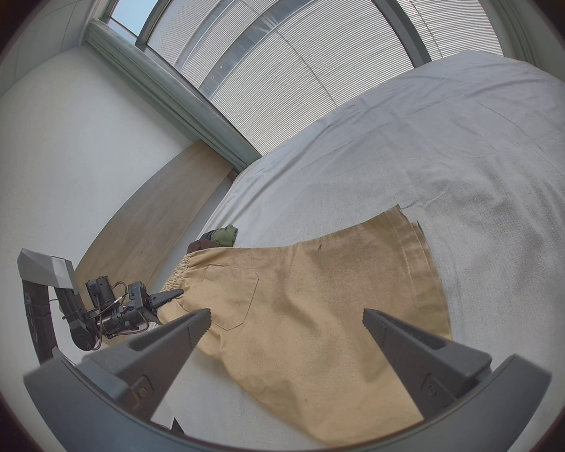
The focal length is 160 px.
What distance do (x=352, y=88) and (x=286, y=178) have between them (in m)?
0.895

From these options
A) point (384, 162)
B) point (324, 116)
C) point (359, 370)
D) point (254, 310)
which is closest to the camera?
point (359, 370)

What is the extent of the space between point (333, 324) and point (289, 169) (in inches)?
21.13

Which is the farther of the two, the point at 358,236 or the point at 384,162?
the point at 384,162

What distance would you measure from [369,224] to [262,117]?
4.141ft

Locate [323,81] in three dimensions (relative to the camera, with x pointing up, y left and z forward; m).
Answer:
(0.946, -0.266, 0.845)

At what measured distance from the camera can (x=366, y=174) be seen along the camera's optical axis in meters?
0.294

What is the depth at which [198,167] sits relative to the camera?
45.23 inches

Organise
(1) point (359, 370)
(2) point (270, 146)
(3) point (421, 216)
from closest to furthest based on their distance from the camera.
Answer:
(1) point (359, 370), (3) point (421, 216), (2) point (270, 146)

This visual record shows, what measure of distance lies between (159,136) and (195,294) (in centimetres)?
138.8

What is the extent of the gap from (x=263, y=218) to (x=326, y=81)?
1044mm

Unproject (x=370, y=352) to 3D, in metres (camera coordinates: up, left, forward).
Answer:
(-0.125, -0.087, 0.125)

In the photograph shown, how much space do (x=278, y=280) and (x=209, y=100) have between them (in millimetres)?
1494

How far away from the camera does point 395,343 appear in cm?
5.4

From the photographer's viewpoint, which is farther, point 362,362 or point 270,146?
point 270,146

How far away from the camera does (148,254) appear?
740 millimetres

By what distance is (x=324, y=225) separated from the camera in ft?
0.956

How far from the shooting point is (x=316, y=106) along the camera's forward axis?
3.234ft

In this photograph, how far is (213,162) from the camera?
1255 mm

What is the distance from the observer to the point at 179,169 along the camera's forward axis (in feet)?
3.384

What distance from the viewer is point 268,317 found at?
0.226 metres

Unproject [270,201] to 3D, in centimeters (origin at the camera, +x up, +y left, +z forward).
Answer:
(7.9, 3.9, 52.8)

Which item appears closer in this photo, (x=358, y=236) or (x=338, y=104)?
(x=358, y=236)
